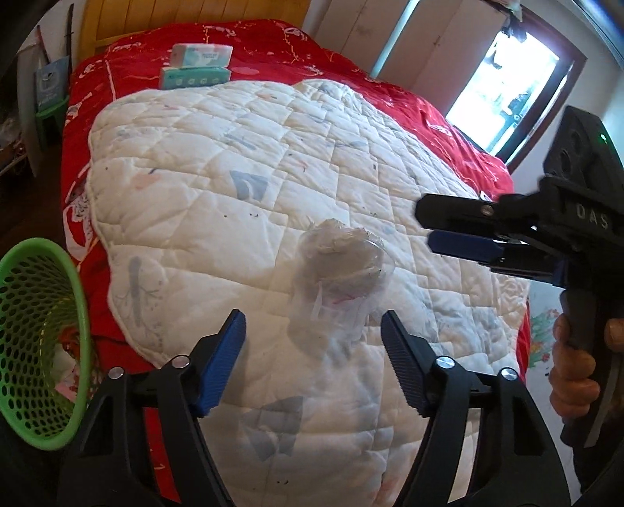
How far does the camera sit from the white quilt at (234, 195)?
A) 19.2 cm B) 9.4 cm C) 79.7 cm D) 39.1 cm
A)
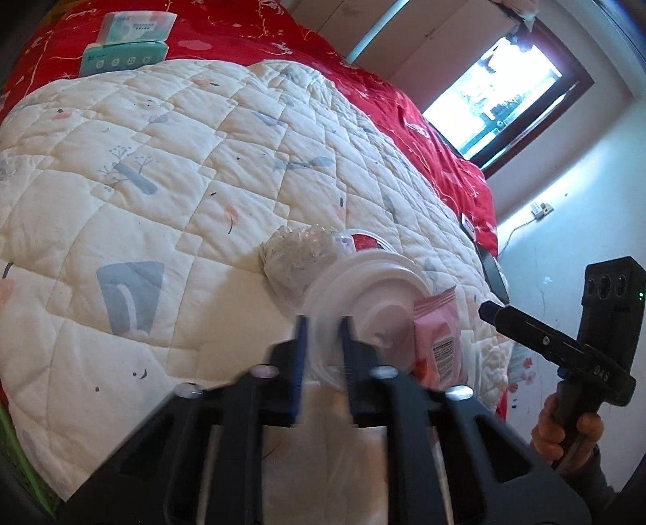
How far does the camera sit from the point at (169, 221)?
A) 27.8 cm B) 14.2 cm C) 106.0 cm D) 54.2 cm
B)
